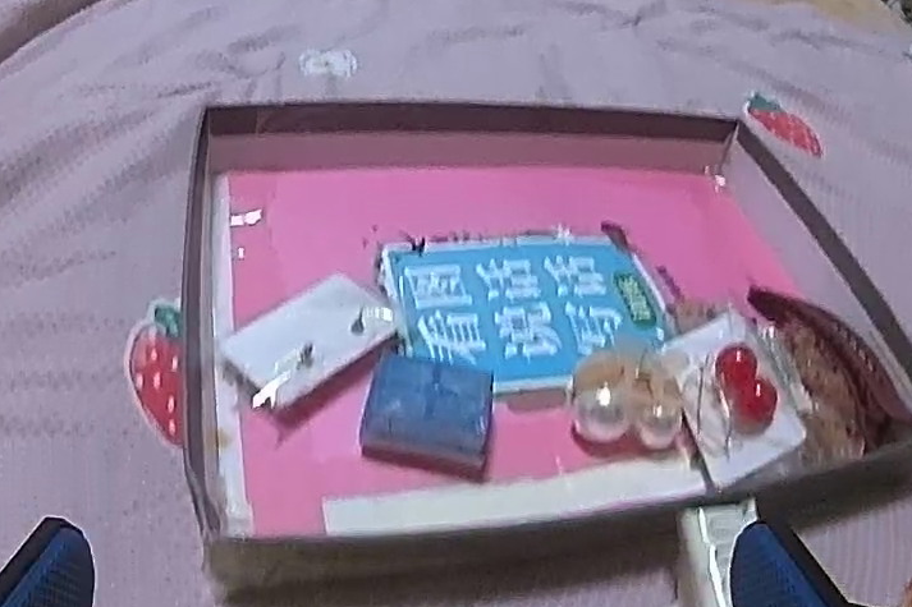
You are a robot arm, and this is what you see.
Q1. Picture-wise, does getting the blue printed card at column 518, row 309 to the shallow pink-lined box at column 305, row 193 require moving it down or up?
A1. up

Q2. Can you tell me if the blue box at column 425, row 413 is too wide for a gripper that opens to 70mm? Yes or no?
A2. no

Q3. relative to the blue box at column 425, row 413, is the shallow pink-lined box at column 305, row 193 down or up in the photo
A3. up

